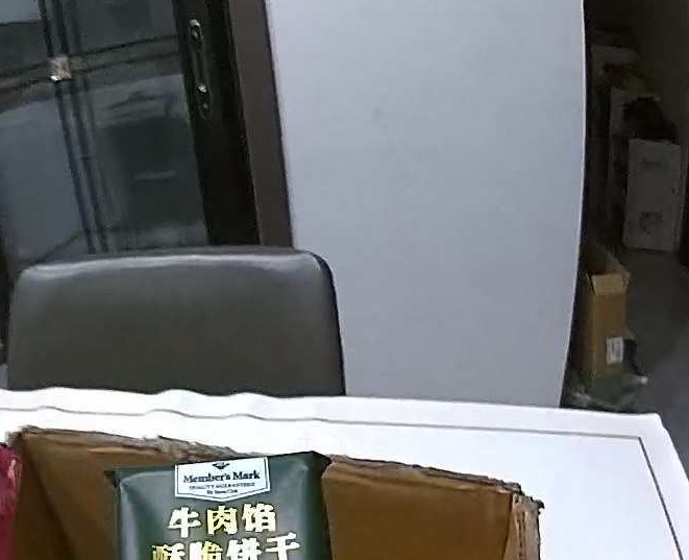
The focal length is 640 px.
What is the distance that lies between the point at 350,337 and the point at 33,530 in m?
1.15

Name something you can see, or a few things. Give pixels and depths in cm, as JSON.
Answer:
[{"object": "tabletop", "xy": [616, 455], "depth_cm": 48.4}]

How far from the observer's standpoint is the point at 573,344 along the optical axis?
142.5 centimetres

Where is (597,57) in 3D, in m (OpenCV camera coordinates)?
(1.485, -1.361, 3.414)

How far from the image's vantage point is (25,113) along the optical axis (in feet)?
4.54

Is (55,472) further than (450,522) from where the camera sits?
Yes

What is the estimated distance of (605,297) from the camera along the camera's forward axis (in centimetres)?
130.9

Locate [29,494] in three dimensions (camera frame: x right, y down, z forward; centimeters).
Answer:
(-15.1, 9.9, 26.9)

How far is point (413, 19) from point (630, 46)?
287.1cm

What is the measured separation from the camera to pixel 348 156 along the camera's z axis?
126.0cm

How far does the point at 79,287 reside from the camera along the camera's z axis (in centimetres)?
64.5

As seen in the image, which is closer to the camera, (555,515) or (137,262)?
(555,515)

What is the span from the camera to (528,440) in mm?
506

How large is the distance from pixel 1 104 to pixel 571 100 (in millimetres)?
1256

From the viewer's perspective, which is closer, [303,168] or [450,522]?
[450,522]

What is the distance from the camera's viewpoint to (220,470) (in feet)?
0.43

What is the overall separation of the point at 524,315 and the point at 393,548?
1.15m

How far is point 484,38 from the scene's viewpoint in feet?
3.75
